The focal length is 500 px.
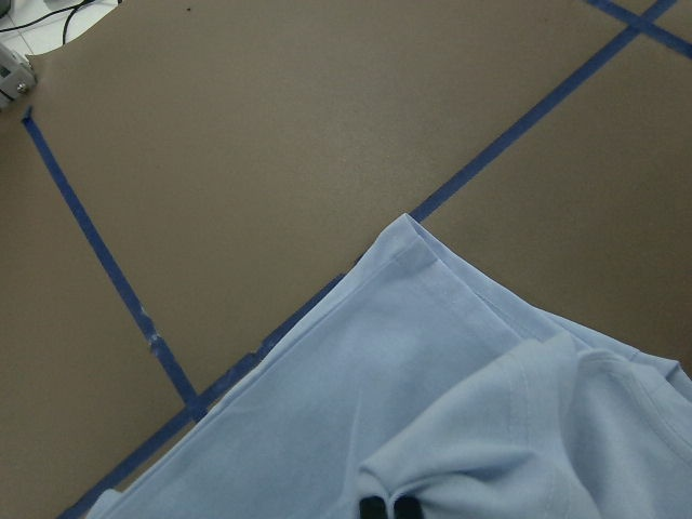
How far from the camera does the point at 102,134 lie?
0.444 m

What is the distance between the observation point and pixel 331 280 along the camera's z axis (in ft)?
1.078

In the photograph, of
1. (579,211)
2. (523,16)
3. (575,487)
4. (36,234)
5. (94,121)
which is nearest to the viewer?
(575,487)

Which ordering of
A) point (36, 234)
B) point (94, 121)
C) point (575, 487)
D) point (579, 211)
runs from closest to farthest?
point (575, 487)
point (579, 211)
point (36, 234)
point (94, 121)

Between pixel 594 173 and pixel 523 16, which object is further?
pixel 523 16

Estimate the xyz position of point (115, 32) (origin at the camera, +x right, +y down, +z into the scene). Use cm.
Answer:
(-23.1, -22.4, 49.7)

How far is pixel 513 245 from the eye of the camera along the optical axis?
1.006 ft

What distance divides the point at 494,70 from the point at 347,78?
111 millimetres

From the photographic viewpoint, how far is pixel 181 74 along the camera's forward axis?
44.8 centimetres

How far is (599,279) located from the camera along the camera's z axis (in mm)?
286

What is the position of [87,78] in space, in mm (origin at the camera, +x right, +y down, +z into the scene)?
(-250, -173, 480)

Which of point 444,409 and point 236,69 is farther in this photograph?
point 236,69

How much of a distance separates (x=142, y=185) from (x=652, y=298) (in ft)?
1.212

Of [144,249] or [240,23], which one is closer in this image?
[144,249]

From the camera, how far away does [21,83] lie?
0.476 metres

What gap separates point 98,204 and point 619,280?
0.384 metres

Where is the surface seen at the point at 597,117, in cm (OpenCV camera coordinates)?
(16.3, -9.2, 32.6)

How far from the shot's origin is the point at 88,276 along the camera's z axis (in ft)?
1.257

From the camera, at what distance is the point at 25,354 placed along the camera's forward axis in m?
0.370

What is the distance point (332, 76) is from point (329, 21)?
0.062 meters

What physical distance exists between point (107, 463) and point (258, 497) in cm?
10.8

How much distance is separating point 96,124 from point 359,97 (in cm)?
24.5

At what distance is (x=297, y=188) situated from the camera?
0.364 metres
